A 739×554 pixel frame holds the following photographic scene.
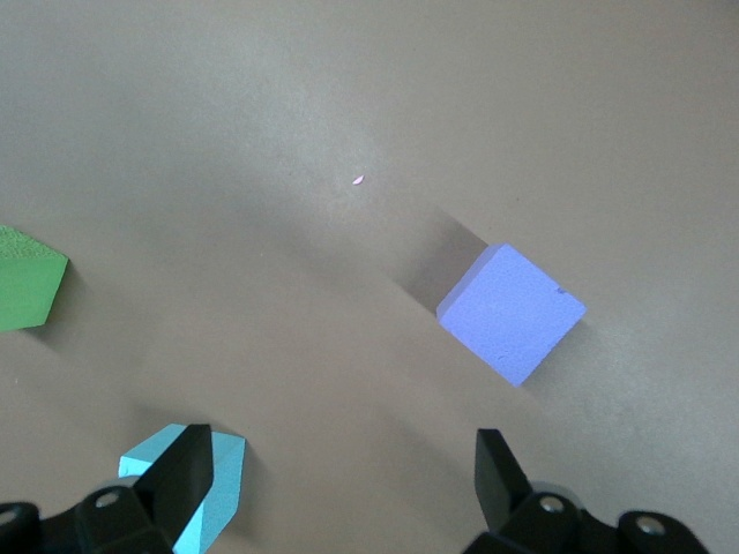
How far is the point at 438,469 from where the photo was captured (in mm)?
323

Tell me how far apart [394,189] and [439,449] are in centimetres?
19.0

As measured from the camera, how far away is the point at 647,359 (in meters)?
0.301

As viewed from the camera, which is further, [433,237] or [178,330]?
[178,330]

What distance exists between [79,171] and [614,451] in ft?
1.482

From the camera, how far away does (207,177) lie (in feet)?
1.106

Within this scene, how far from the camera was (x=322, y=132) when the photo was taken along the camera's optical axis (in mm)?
323

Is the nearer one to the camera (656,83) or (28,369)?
(656,83)

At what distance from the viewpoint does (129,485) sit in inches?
4.77

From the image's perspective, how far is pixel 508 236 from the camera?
30.9 cm

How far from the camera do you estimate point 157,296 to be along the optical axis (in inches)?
13.66

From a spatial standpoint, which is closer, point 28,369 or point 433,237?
point 433,237

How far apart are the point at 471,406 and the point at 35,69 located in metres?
0.426

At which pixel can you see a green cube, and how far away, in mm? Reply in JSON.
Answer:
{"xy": [27, 278], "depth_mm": 326}

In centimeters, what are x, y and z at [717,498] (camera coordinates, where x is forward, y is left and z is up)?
(29.9, -23.2, -14.5)

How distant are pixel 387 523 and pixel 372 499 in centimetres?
2.1

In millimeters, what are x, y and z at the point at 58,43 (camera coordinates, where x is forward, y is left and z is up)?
(349, 247, 188)

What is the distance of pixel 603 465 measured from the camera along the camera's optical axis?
1.011ft
